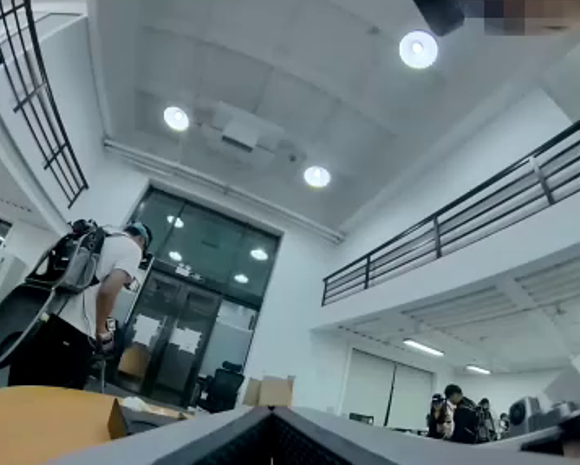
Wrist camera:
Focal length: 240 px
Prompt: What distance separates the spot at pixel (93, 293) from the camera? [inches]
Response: approx. 37.8 inches

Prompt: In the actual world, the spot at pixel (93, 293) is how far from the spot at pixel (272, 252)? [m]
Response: approx. 5.076 meters

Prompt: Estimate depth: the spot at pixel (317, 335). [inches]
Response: approx. 208.1 inches

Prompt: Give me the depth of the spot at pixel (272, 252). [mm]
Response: approx. 6002 millimeters

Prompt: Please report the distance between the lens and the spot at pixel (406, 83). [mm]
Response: approx. 3726 millimeters

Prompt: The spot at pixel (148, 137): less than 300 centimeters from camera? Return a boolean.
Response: false

